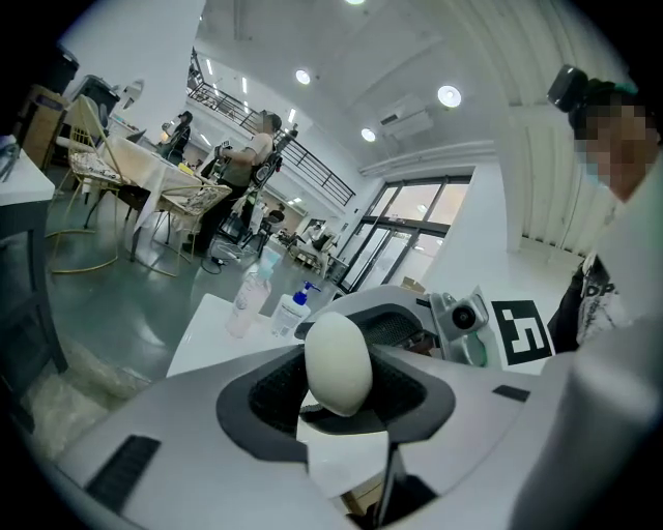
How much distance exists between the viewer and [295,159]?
5.03 metres

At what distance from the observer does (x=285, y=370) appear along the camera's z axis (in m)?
0.08

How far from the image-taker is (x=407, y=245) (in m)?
3.65

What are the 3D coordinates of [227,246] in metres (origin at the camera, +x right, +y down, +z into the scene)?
(-1.538, -0.300, 2.009)

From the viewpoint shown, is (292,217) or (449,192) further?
(292,217)

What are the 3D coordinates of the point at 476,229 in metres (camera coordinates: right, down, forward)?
(2.537, -0.685, 2.195)

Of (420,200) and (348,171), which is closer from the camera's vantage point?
(420,200)

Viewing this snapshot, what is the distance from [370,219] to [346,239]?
108.8 cm

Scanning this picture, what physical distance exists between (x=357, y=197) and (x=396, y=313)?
6.51 meters

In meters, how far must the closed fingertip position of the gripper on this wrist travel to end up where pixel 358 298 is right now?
0.04

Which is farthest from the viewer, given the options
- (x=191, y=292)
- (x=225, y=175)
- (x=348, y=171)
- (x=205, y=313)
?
(x=348, y=171)

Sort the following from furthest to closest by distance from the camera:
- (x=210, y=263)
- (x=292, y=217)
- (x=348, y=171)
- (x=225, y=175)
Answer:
1. (x=292, y=217)
2. (x=348, y=171)
3. (x=210, y=263)
4. (x=225, y=175)

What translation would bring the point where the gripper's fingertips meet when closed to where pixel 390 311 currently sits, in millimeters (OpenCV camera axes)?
(41, -15, 20)

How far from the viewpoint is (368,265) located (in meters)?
4.39

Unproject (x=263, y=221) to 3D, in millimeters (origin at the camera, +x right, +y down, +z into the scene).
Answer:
(-1270, -845, 2644)

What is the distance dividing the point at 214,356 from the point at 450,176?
17.614ft

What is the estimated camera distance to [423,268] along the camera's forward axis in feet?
10.23

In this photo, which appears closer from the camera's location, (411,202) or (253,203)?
(253,203)

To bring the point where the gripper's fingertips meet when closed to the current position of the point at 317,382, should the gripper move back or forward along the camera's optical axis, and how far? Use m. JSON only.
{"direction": "back", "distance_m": 0.027}

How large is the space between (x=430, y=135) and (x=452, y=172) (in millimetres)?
1291

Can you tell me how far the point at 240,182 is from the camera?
1174 mm

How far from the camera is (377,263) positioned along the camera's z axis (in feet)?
13.82

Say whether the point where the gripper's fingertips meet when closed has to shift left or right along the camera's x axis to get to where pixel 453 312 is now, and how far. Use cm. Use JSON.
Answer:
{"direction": "right", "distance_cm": 9.3}

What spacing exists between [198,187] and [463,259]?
3372 mm

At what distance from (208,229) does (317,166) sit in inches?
213.08

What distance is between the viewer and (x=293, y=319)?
337 millimetres

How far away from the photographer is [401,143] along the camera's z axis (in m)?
4.15
